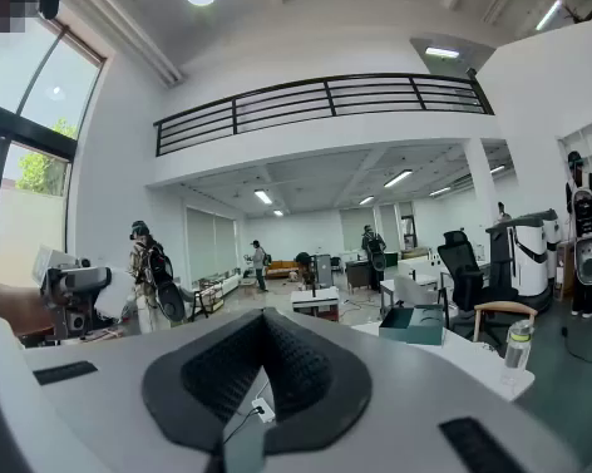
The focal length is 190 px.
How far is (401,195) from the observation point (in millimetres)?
5773

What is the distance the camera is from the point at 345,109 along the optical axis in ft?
8.112

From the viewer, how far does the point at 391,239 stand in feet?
19.019

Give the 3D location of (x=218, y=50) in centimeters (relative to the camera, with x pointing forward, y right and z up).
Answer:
(246.5, -135.6, 358.0)

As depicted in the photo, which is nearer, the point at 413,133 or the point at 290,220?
the point at 413,133

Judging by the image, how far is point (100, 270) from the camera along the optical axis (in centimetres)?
16.3

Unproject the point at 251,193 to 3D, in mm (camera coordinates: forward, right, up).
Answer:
(4764, -1151, 1111)

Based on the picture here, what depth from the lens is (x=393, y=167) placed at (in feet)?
12.658

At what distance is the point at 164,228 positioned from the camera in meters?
2.960

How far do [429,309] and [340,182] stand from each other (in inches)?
172.46

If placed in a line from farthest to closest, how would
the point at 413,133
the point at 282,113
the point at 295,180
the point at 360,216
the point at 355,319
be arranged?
the point at 360,216
the point at 295,180
the point at 355,319
the point at 282,113
the point at 413,133

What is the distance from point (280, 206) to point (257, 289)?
2625 mm

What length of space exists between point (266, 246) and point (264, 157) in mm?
3916

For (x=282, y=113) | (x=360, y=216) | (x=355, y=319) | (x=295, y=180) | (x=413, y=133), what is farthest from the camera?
(x=360, y=216)

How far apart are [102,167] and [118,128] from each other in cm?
72.3

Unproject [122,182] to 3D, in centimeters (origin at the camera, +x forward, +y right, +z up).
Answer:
(197.9, -248.5, 74.1)

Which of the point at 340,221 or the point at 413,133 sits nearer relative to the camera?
the point at 413,133

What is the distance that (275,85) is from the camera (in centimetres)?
246.2

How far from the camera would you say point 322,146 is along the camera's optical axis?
2296mm

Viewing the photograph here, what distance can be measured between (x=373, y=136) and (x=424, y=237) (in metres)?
5.098

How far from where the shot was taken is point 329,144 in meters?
2.291

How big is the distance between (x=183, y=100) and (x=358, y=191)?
16.206 feet
